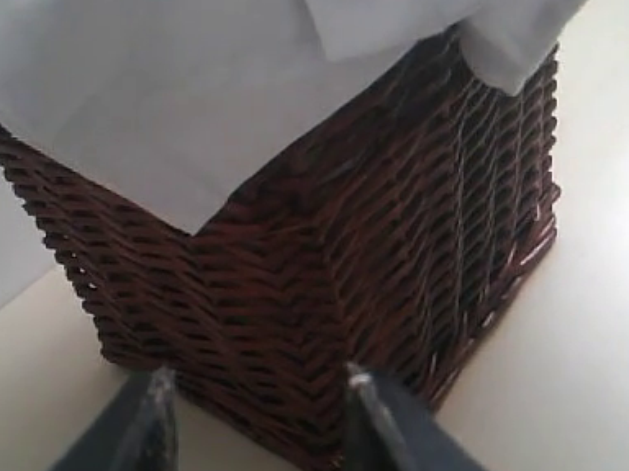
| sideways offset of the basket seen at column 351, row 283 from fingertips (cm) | right 4.5 |
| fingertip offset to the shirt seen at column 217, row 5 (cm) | left 1.1, up 4.6, forward 14.3 |
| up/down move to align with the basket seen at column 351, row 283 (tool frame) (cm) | down 8.4 |
